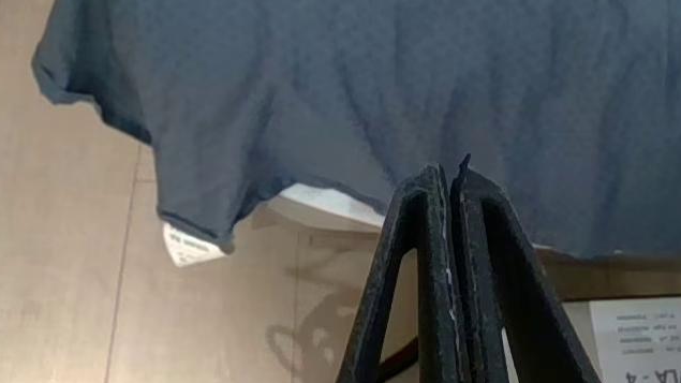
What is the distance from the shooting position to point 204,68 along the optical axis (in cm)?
36.5

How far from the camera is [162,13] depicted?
0.353 m

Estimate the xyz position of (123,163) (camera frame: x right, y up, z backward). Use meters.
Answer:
(-0.264, 0.033, -0.878)

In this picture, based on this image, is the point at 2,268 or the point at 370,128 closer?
the point at 370,128

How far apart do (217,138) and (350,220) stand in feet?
0.491

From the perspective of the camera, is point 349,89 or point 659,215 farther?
point 659,215

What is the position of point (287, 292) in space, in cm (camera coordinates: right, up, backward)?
(-6.2, -12.2, -84.2)

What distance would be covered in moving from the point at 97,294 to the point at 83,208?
0.350ft

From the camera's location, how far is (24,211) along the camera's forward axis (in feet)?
2.774

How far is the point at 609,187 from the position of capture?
438mm

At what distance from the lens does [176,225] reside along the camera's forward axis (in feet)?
1.632

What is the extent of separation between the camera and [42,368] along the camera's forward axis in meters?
0.785

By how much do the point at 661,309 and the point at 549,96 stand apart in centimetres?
32.6

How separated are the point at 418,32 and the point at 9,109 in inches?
27.47

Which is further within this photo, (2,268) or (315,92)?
(2,268)

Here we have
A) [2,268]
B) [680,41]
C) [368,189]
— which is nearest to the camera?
[680,41]

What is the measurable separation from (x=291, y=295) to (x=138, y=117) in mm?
435

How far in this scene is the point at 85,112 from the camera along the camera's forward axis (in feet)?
2.951

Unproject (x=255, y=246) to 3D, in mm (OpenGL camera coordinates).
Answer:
(-101, -67, -857)

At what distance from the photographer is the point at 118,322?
0.810m

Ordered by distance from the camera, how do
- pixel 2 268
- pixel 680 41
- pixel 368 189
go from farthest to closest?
pixel 2 268, pixel 368 189, pixel 680 41

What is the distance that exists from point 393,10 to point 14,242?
0.649 meters

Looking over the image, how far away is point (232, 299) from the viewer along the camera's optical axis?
832 mm
